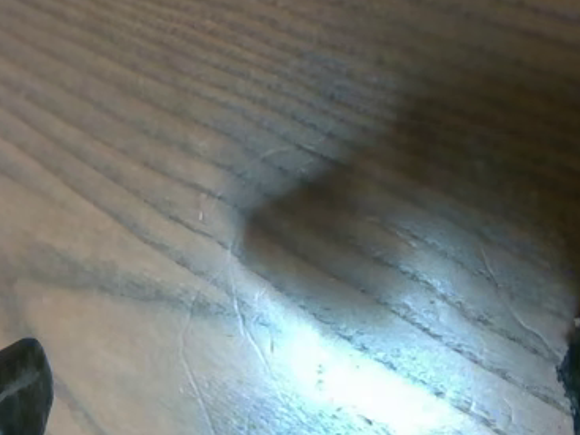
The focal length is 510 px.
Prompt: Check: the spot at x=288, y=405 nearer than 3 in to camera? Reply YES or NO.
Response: NO

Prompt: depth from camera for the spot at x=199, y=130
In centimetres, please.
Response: The spot at x=199, y=130 sits about 13.0 cm away.

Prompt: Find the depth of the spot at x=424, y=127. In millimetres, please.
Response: The camera is 106 mm from the spot at x=424, y=127.

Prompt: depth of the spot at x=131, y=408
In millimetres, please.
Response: Roughly 159 mm.

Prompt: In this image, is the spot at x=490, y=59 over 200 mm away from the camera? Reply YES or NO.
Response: NO

